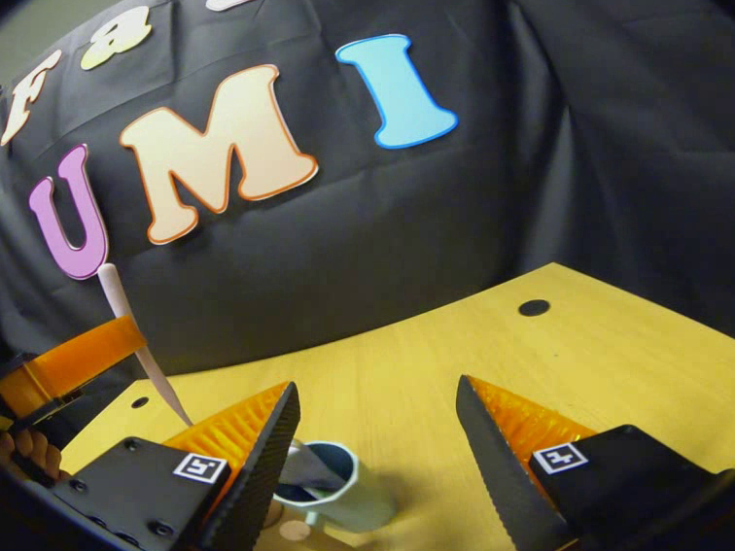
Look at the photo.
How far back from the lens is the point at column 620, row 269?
It's roughly 23.4 in from the lens.
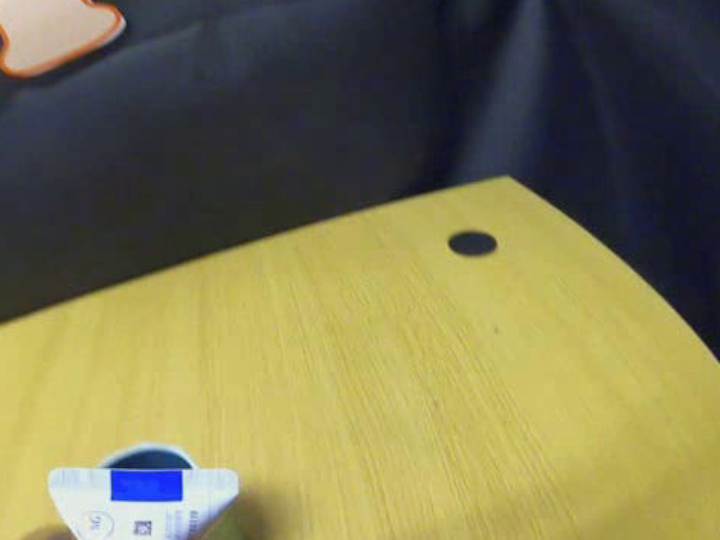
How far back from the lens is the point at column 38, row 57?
It's roughly 17.7 in from the lens.
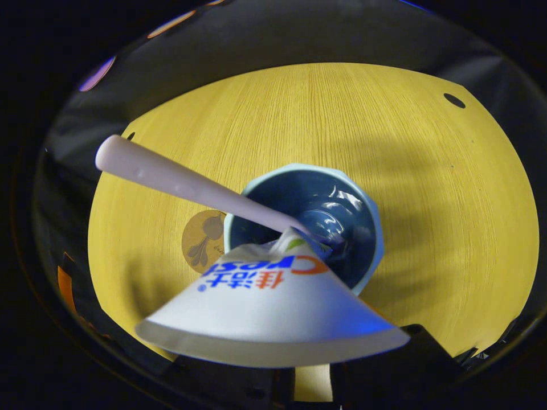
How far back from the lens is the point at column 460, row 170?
It's roughly 5.6 in from the lens.
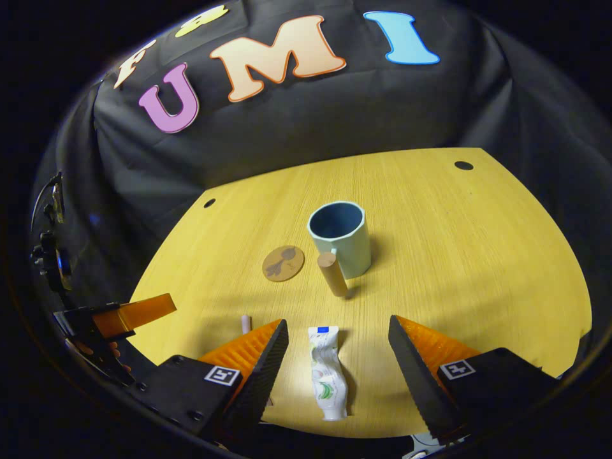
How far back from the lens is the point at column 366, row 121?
It's roughly 21.4 in from the lens.
